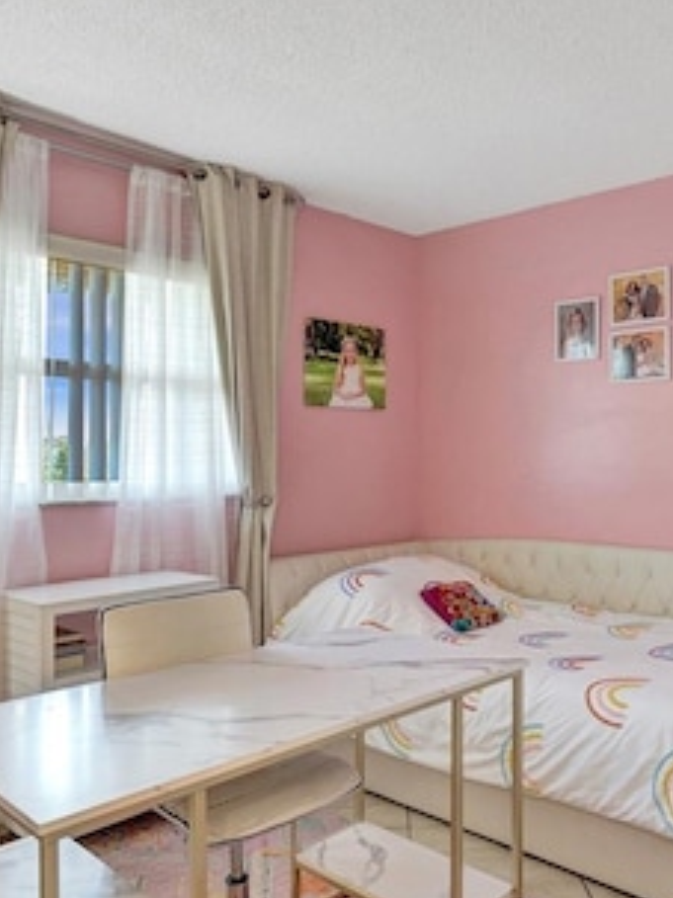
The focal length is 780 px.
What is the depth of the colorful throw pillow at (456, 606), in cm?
333.0
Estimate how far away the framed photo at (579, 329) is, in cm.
376.2
